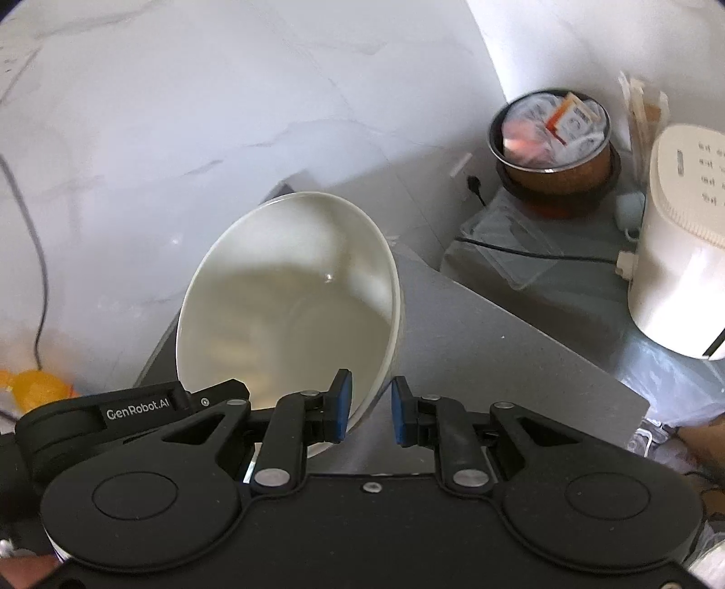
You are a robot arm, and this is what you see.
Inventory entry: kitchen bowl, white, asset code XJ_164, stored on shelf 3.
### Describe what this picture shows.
A black gripper with blue-tipped jaws holds a white bowl by its rim above a grey surface, with a white appliance and a container of small packets near a marbled white wall.

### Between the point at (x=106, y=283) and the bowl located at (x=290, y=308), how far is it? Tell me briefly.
35.1 cm or so.

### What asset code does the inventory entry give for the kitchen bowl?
XJ_164

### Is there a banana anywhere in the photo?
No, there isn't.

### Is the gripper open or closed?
The gripper is slightly open, with its blue-tipped jaws on either side of the rim it is holding.

